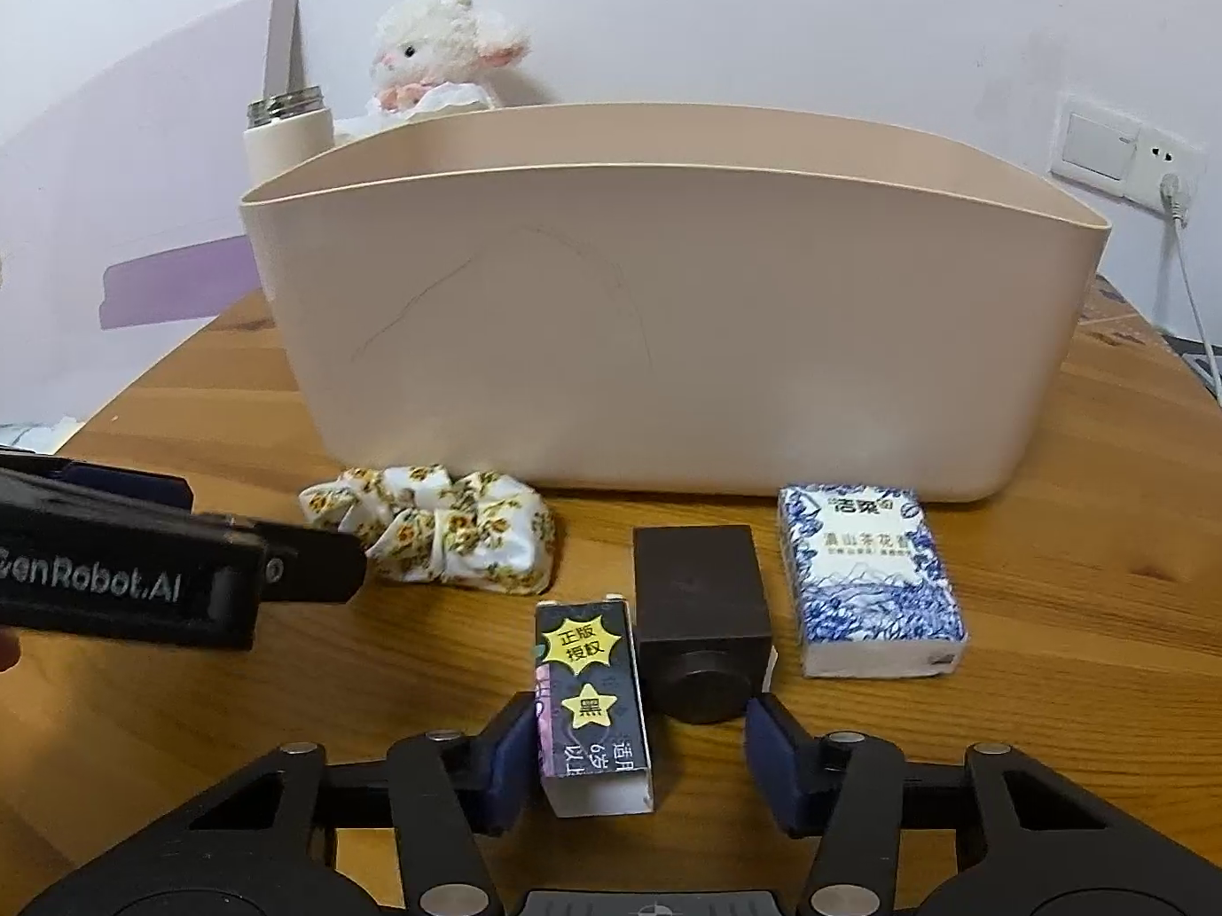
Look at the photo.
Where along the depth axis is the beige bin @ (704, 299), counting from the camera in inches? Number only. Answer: 6.7
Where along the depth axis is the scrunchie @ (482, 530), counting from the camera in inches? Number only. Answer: 7.8
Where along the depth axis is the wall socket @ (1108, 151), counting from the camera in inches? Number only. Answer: 17.3
